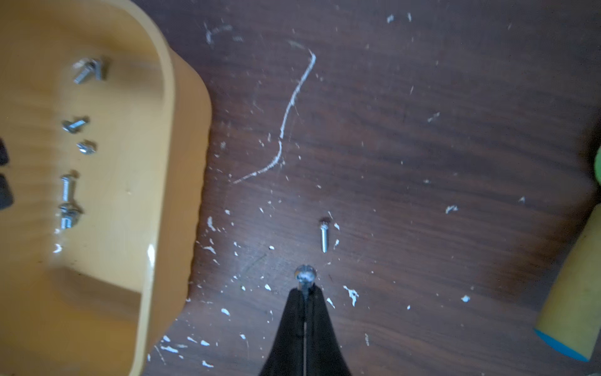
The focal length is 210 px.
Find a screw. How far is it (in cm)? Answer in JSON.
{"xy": [324, 223], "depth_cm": 17.9}
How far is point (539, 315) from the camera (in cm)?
17.3
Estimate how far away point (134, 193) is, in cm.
19.3
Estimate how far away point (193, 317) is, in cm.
20.1
